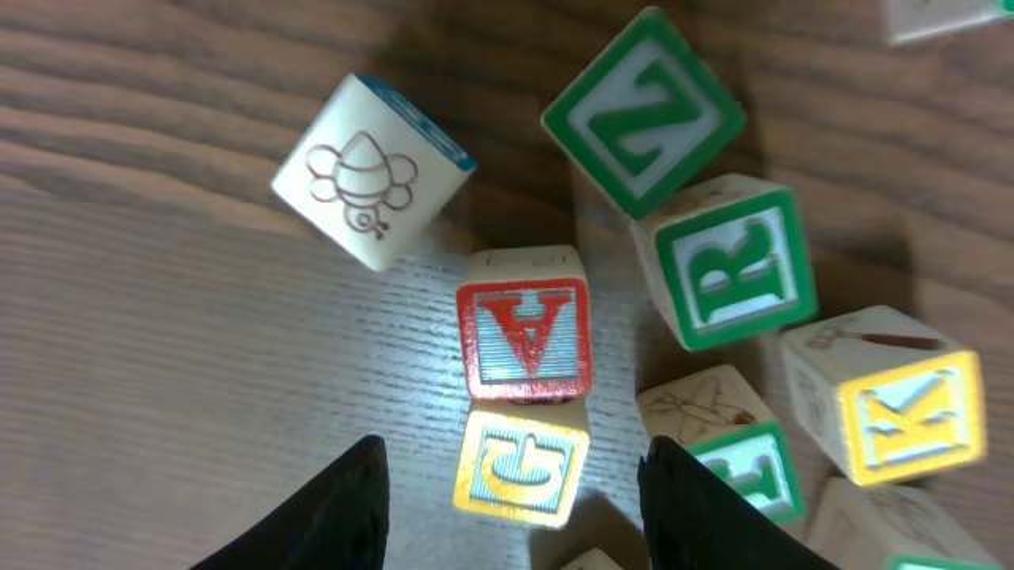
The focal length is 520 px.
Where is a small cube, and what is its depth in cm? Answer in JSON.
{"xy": [526, 440], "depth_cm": 12.3}
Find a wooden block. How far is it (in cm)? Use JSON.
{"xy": [884, 380], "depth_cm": 11.5}
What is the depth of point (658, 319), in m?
0.145
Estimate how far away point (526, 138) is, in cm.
13.2
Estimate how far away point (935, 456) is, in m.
0.120
